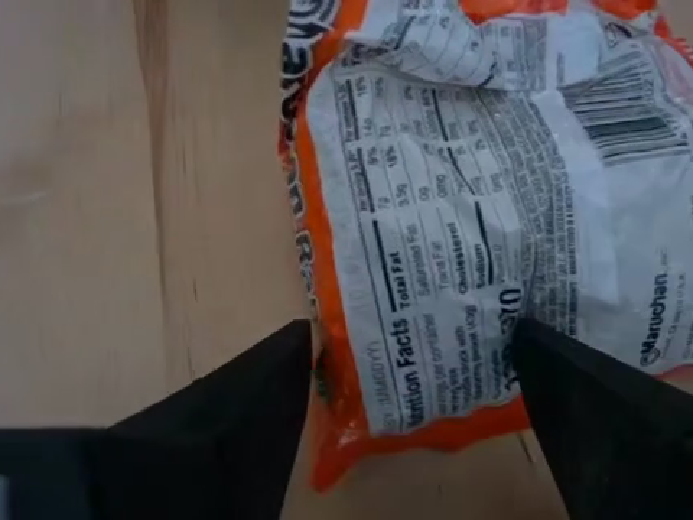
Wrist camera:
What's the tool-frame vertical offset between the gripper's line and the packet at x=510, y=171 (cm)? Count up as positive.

4.1

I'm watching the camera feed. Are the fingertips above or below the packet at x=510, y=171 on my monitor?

below

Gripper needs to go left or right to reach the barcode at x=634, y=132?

right

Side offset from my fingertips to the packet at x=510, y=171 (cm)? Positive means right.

1.6

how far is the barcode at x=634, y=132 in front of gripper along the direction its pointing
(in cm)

1.0

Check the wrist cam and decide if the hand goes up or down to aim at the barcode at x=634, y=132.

up

